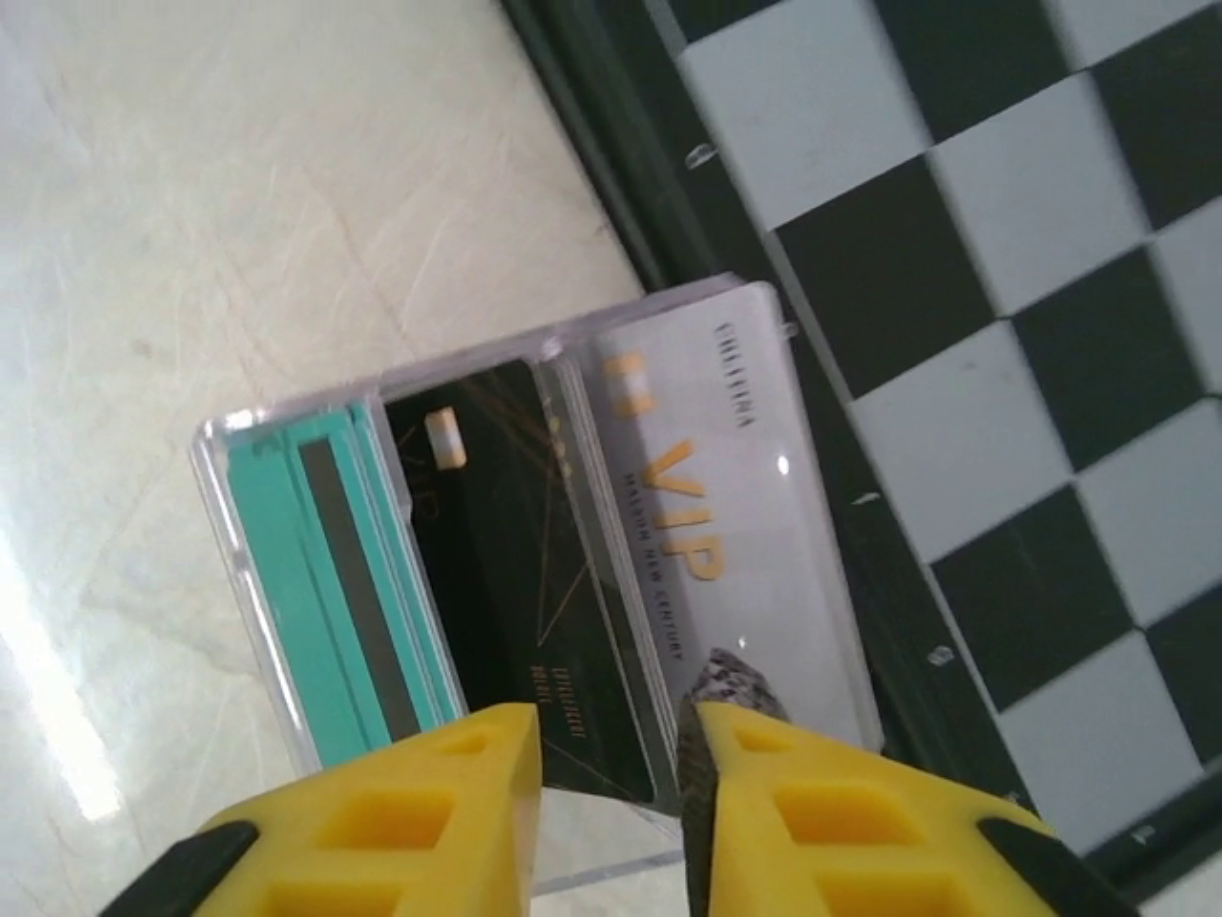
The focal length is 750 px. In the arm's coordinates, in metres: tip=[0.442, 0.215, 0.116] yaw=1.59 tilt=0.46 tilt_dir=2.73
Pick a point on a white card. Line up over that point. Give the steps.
White card: at (716, 478)
Going straight down, the gripper lands at: (561, 639)
Error right in the picture ≈ 0.027 m
Error up in the picture ≈ 0.029 m
Picture right, in the arm's axes = (cos(yaw), sin(yaw)) = (cos(1.59), sin(1.59)) = (-0.019, 1.000)
Picture up, in the arm's axes = (-sin(yaw), cos(yaw)) = (-1.000, -0.019)
Move = error right × picture right + error up × picture up = 0.027 × (-0.019, 1.000) + 0.029 × (-1.000, -0.019) = (-0.030, 0.026) m
Target = tip + move = (0.442, 0.215) + (-0.030, 0.026) = (0.412, 0.241) m
Length of the move = √((-0.030)² + 0.026²) = 0.040 m
Lined up before moving (within 0.02 m)? 0.040 ≥ 0.02, so no
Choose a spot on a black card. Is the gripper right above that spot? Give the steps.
Black card: at (505, 553)
Going straight down, the gripper lands at: (561, 639)
Error right in the picture ≈ -0.010 m
Error up in the picture ≈ 0.015 m
Picture right, in the arm's axes = (cos(yaw), sin(yaw)) = (cos(1.59), sin(1.59)) = (-0.019, 1.000)
Picture up, in the arm's axes = (-sin(yaw), cos(yaw)) = (-1.000, -0.019)
Move = error right × picture right + error up × picture up = -0.010 × (-0.019, 1.000) + 0.015 × (-1.000, -0.019) = (-0.015, -0.010) m
Target = tip + move = (0.442, 0.215) + (-0.015, -0.010) = (0.427, 0.205) m
Length of the move = √((-0.015)² + (-0.010)²) = 0.018 m
Lined up (within 0.02 m)? 0.018 < 0.02, so yes
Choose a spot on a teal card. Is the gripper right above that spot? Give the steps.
Teal card: at (325, 574)
Going straight down, the gripper lands at: (561, 639)
Error right in the picture ≈ -0.044 m
Error up in the picture ≈ 0.012 m
Picture right, in the arm's axes = (cos(yaw), sin(yaw)) = (cos(1.59), sin(1.59)) = (-0.019, 1.000)
Picture up, in the arm's axes = (-sin(yaw), cos(yaw)) = (-1.000, -0.019)
Move = error right × picture right + error up × picture up = -0.044 × (-0.019, 1.000) + 0.012 × (-1.000, -0.019) = (-0.011, -0.044) m
Target = tip + move = (0.442, 0.215) + (-0.011, -0.044) = (0.431, 0.171) m
Length of the move = √((-0.011)² + (-0.044)²) = 0.045 m
Lined up (within 0.02 m)? 0.045 ≥ 0.02, so no
